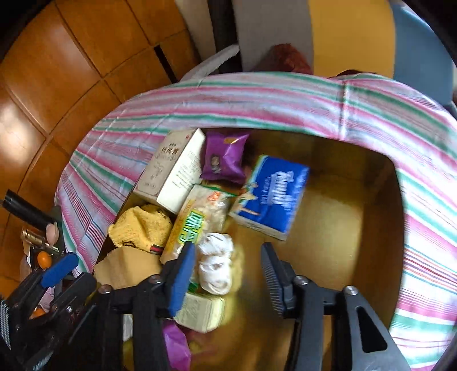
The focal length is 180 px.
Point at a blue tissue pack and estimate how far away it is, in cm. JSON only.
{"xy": [271, 196], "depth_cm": 15.1}
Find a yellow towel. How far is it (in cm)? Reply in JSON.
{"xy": [140, 228], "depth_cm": 16.0}
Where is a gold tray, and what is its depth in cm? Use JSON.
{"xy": [356, 205], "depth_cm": 15.5}
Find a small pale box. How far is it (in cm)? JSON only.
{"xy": [199, 312], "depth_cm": 12.0}
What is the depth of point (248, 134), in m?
0.186
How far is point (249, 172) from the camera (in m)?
0.194
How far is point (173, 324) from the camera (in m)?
0.117
